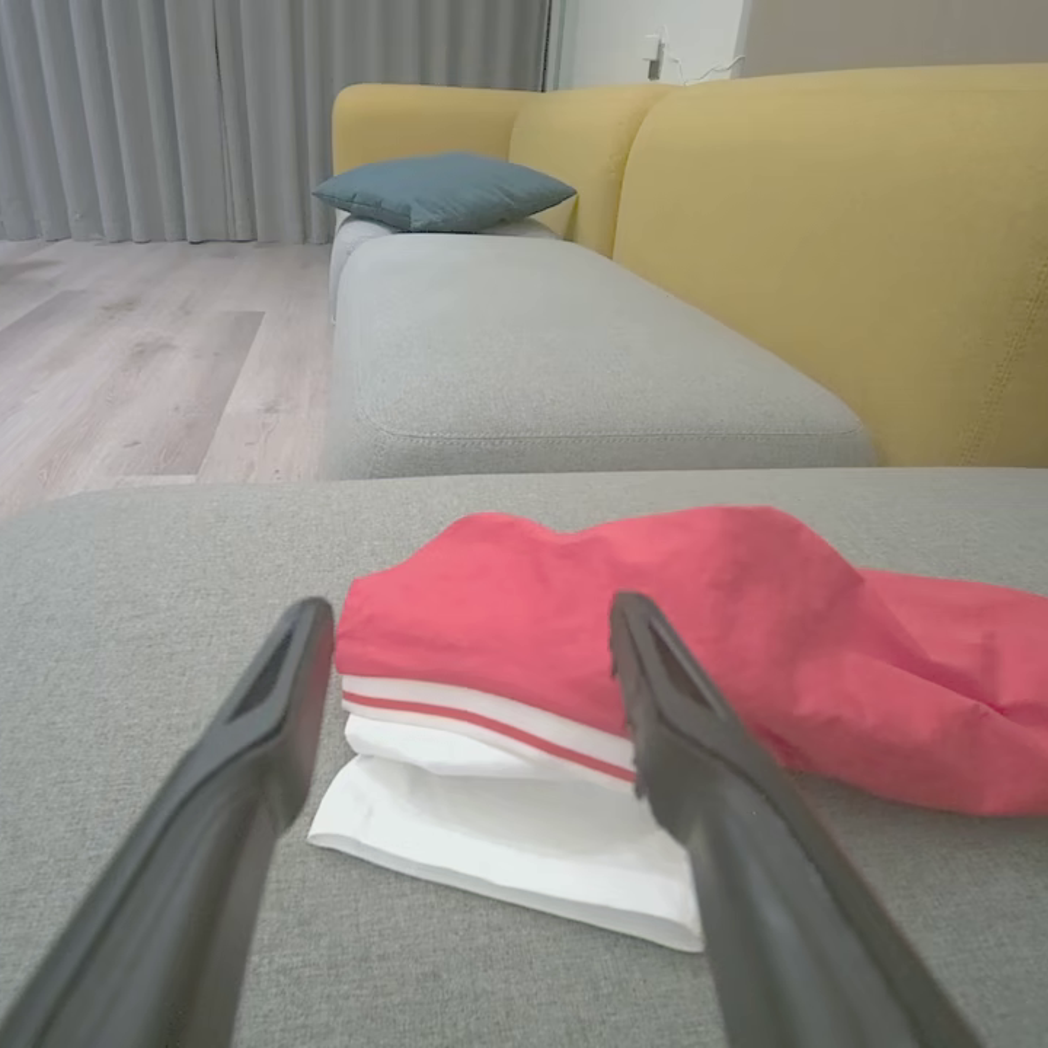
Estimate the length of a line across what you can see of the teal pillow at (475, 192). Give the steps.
True span ~ 65.3 cm
Edges: (313, 192), (574, 192)
Span in the image = 574 - 313 = 261 px
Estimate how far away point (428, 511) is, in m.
0.44
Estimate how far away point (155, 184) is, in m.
3.27
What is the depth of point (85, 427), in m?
1.45
